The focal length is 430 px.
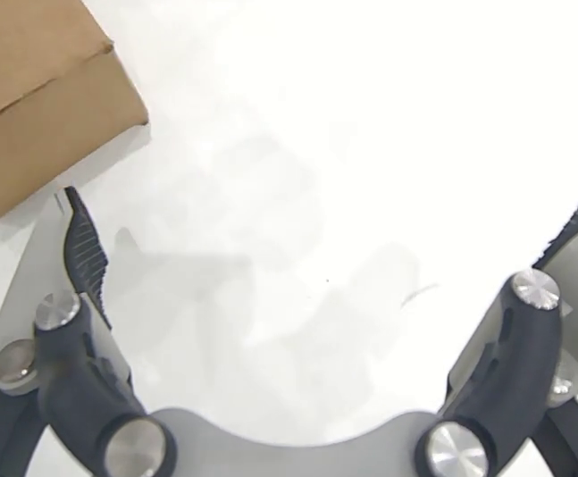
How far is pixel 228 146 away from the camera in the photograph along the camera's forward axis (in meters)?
0.20

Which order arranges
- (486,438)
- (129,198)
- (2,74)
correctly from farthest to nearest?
(129,198), (2,74), (486,438)

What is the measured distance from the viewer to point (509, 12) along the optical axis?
231mm

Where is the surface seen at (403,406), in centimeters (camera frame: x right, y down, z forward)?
(5.4, 8.2, 22.1)

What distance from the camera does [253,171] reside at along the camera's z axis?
0.21 metres

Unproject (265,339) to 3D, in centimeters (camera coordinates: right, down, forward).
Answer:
(-1.3, 4.6, 20.8)

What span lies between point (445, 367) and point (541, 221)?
0.320ft

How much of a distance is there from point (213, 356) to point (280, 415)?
0.04m

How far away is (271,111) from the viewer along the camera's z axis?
0.680 ft

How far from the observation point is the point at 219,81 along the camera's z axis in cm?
20.3

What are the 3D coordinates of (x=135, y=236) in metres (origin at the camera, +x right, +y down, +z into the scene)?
(-0.071, -0.001, 0.197)

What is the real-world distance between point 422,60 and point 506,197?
0.293ft

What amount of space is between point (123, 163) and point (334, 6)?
0.439 ft

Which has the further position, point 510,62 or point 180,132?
point 510,62

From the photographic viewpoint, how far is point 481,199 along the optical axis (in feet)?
0.75

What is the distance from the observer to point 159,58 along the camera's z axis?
0.20 m

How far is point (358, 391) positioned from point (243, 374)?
0.06 meters

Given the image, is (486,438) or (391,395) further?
(391,395)

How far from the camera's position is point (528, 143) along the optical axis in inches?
9.18

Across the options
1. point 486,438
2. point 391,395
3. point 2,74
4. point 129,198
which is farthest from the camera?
point 391,395

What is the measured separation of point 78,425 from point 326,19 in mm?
206

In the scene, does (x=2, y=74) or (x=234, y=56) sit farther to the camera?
(x=234, y=56)

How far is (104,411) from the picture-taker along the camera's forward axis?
7.2cm
